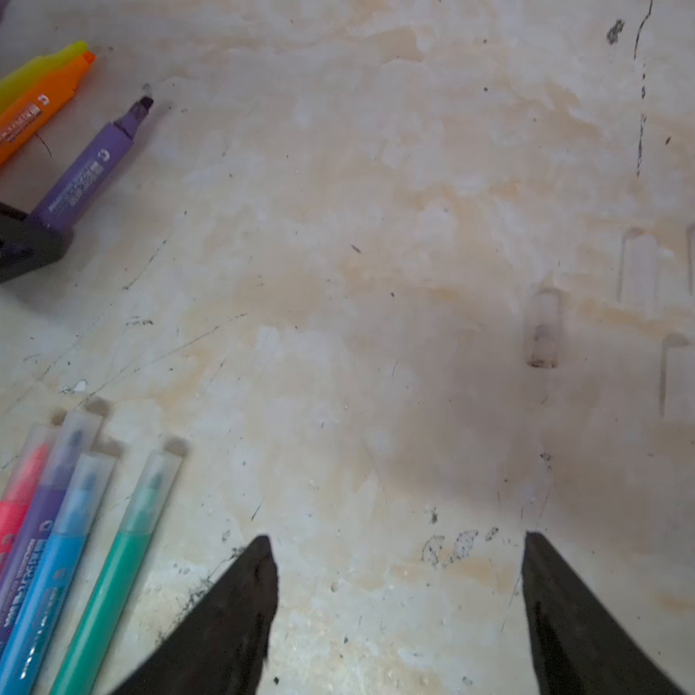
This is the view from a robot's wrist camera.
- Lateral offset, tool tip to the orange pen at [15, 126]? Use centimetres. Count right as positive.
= -25
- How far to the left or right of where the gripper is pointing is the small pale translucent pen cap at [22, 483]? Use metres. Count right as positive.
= -0.19
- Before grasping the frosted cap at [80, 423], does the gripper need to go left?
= yes
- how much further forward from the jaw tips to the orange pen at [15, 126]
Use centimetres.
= 21
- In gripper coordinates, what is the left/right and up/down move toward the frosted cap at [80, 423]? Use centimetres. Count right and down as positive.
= (-17, 4)
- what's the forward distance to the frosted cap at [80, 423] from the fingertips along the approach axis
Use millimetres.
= 101
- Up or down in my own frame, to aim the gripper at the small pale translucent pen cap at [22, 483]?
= down
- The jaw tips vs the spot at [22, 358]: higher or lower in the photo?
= lower
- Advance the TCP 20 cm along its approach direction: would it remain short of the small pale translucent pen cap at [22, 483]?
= no
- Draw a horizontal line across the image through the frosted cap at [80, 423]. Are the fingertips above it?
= no
